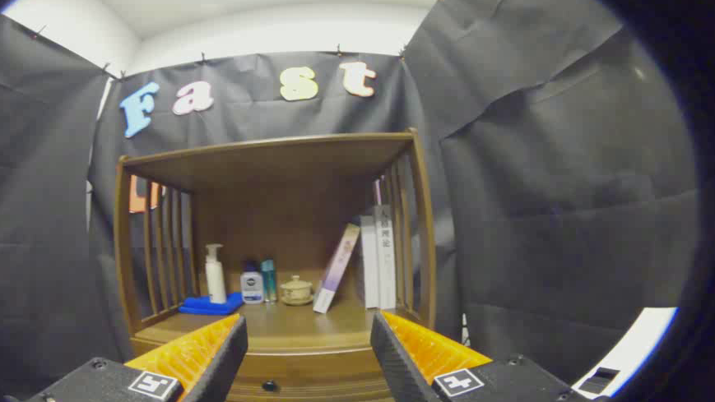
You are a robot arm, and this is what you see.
When the small dark knob @ (269,385) and the blue cloth @ (209,305) are compared by camera distance, the farther is the blue cloth.
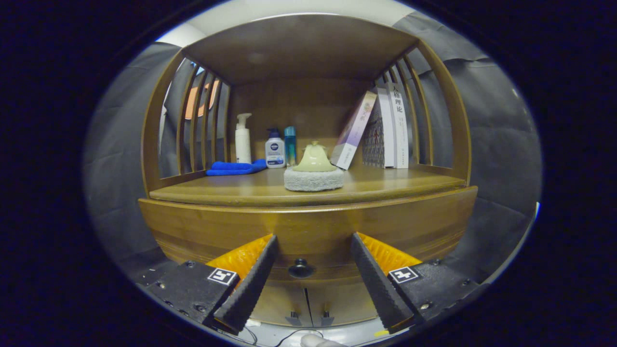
When the grey round sponge @ (314,179) and the blue cloth @ (234,168) are compared by camera distance, the farther is the blue cloth.
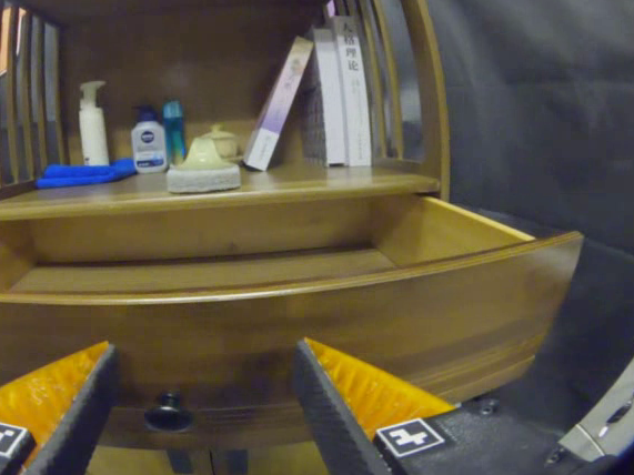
When the cabinet @ (198,80) and pixel (271,428) are compared by camera distance, the farther is the cabinet @ (198,80).
